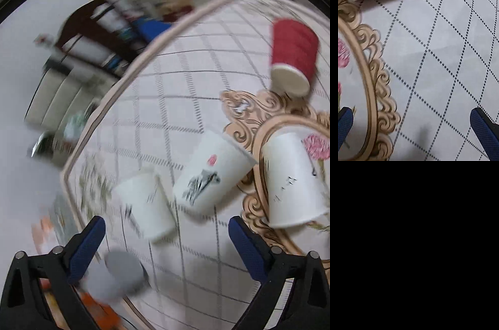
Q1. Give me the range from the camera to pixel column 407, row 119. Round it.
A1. Roughly 19 cm from the viewpoint.

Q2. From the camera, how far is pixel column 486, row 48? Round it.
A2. 22 cm.

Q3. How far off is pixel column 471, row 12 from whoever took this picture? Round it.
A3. About 21 cm.

